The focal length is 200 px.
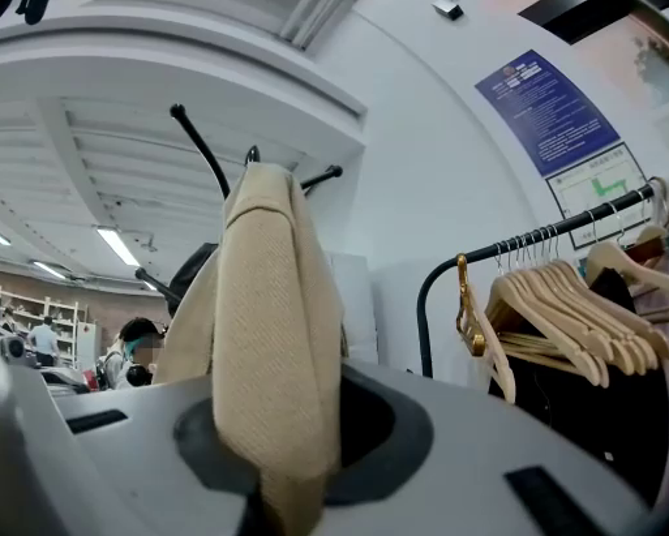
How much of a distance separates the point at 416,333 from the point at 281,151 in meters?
1.426

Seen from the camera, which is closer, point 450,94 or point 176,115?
point 176,115

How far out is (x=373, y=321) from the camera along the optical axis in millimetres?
745

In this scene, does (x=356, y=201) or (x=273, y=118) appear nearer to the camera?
(x=273, y=118)

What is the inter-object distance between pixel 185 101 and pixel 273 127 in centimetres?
43.9

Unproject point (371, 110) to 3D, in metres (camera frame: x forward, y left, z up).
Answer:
(0.996, -0.245, 0.948)

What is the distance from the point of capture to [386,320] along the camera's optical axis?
0.821m

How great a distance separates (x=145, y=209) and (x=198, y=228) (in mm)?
685

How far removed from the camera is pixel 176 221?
1.838 metres

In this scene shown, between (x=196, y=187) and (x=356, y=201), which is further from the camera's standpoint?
(x=196, y=187)

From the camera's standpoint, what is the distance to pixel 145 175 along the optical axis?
3.668ft

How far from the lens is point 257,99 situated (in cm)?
66.4

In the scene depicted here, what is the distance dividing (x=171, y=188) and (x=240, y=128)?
1157 millimetres

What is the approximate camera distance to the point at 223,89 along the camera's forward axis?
22.48 inches

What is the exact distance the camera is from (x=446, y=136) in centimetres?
64.4

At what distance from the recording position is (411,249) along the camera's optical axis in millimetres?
767

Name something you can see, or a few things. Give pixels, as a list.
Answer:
- beige garment (271, 314)

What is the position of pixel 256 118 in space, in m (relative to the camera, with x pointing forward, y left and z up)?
(0.751, 0.359, 0.722)
